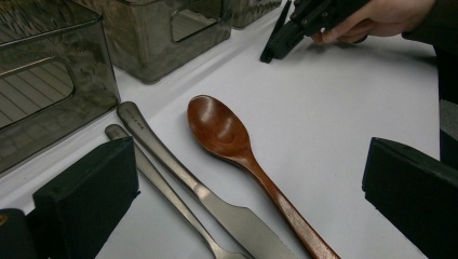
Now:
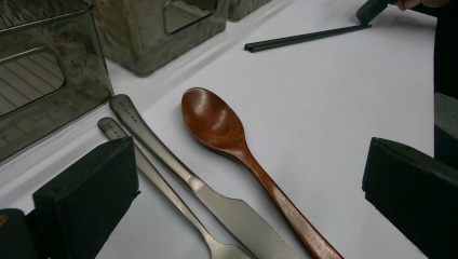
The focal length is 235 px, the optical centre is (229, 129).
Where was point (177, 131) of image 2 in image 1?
[183, 138]
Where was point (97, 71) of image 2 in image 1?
[105, 79]
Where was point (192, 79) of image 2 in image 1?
[198, 86]
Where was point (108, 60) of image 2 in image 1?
[116, 68]
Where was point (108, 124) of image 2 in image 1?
[115, 131]
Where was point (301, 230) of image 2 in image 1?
[307, 239]
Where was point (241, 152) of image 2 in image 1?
[246, 160]
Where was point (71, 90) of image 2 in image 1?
[80, 97]
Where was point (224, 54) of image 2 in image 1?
[229, 61]
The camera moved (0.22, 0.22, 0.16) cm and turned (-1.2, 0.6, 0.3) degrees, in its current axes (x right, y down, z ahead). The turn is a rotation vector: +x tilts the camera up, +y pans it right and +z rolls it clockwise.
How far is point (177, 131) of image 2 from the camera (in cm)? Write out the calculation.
In image 1: (183, 138)
Lens distortion: small
Corrected for the turn = (183, 138) rotated by (1.2, -0.6, -0.3) degrees = (181, 133)
Disparity in x = 181 − 177 = 4 px, too small to triangulate
Depth by eye ≈ 19.4 cm
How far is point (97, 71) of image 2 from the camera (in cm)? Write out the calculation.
In image 1: (105, 79)
Lens distortion: small
Corrected for the turn = (105, 79) rotated by (1.2, -0.6, -0.3) degrees = (101, 74)
Disparity in x = 101 − 97 = 4 px, too small to triangulate
Depth by eye ≈ 18.2 cm
